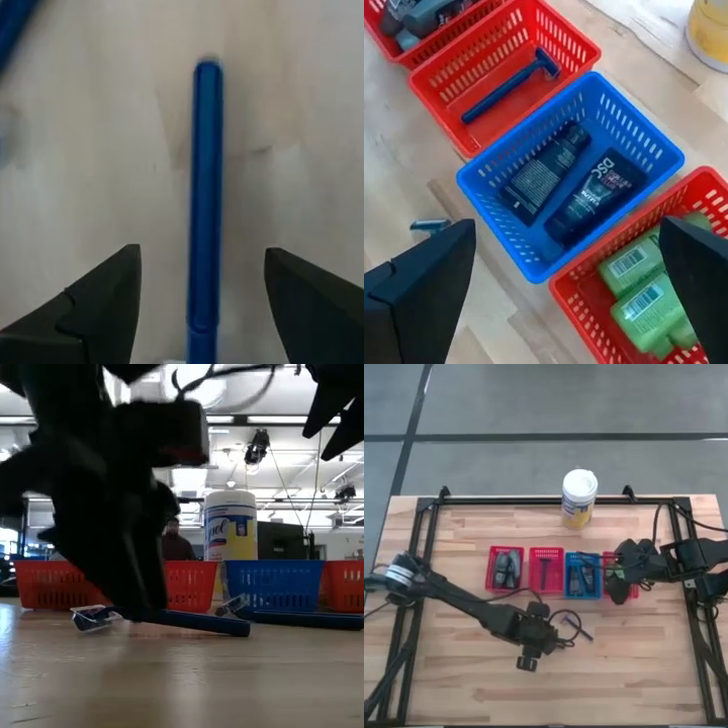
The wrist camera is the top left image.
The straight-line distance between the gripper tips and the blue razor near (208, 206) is 0.7 in.
